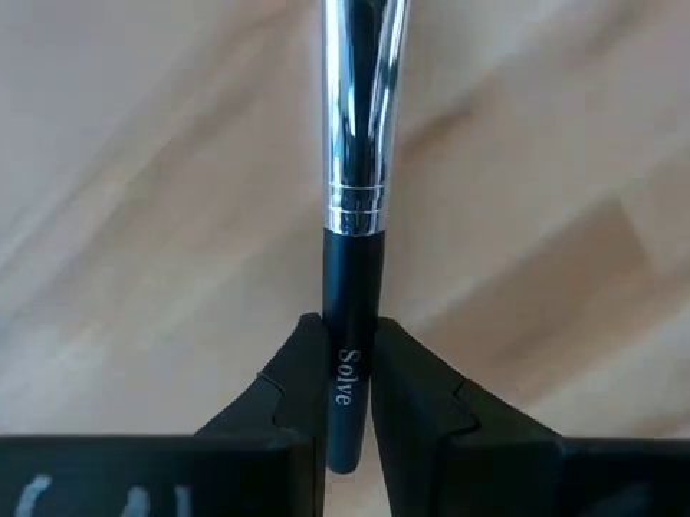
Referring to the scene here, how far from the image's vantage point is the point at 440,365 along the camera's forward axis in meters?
0.081

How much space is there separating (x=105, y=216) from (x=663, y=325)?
142mm

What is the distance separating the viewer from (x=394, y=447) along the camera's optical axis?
0.083 m

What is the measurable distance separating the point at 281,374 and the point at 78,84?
6.8 cm

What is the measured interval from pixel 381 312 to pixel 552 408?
0.202 ft

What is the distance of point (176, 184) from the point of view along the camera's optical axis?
97mm

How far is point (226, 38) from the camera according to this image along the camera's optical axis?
0.087 meters

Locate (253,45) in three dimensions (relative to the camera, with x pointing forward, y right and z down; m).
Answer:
(0.088, -0.018, -0.041)

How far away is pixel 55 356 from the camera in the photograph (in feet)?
0.365

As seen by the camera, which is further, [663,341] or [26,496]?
[663,341]

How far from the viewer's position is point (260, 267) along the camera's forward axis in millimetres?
108

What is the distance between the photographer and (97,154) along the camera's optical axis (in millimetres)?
93

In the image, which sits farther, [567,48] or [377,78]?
[567,48]

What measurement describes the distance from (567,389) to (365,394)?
0.065 metres

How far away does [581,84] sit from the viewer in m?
0.099

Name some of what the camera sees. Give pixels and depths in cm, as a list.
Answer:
- thin makeup brush [355,171]: 8.1 cm

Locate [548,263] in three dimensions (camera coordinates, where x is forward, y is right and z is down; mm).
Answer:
(116, 49, 1)

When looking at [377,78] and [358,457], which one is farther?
[358,457]
